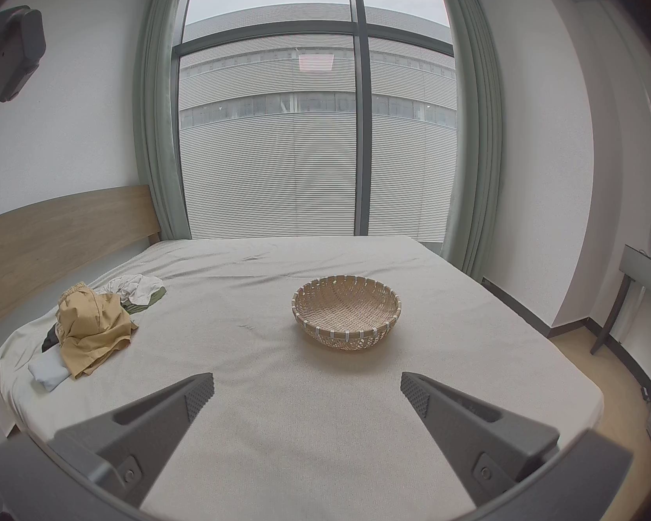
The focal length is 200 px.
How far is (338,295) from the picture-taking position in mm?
626

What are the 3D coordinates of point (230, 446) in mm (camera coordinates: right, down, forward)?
(-143, 289, 219)

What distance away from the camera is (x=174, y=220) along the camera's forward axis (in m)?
1.301

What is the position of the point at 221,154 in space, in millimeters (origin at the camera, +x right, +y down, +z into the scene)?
(-749, -795, 1302)

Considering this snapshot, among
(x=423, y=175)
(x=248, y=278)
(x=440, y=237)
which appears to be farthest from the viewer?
(x=440, y=237)

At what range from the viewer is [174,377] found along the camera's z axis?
0.324 meters

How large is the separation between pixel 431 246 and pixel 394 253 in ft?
2.149

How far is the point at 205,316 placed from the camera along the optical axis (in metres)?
0.534

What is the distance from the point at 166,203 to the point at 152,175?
250 mm

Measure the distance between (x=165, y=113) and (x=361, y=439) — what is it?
193.8 centimetres

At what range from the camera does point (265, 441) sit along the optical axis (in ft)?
0.774

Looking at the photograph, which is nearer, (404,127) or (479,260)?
(404,127)

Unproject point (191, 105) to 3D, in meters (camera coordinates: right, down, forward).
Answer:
(-0.994, -1.223, 1.145)

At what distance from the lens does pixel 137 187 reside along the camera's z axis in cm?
107.2

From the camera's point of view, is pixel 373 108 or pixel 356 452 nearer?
pixel 356 452

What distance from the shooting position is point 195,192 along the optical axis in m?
1.360

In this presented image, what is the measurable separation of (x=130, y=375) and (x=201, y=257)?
2.573ft

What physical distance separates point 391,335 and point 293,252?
0.732 m

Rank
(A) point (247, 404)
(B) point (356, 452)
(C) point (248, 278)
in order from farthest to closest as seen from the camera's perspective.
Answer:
(C) point (248, 278), (A) point (247, 404), (B) point (356, 452)

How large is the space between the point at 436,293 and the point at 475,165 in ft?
3.859

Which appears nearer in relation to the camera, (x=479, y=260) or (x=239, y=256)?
(x=239, y=256)

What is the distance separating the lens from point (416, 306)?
1.977 feet

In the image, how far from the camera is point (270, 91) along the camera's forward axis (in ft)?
3.901
